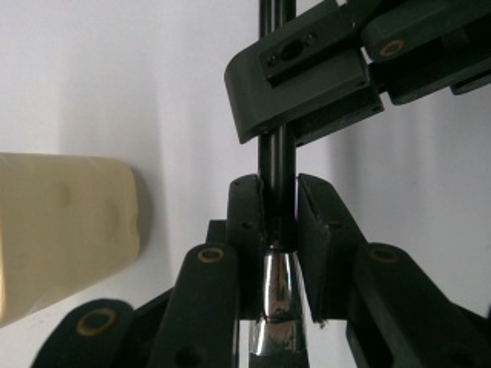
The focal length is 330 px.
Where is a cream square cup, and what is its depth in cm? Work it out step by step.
Pixel: (28, 216)
Opposite edges: (29, 154), (29, 313)
Apparent size = 313 − 154 = 159 px
Real size ≈ 7.7 cm
Distance from the camera = focal length × real size / apparent size = 330 × 7.7 / 159 = 16.0 cm
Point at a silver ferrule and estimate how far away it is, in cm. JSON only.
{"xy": [278, 325], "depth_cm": 8.7}
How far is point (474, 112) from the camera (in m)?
0.18
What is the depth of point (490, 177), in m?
0.18
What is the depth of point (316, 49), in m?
0.07
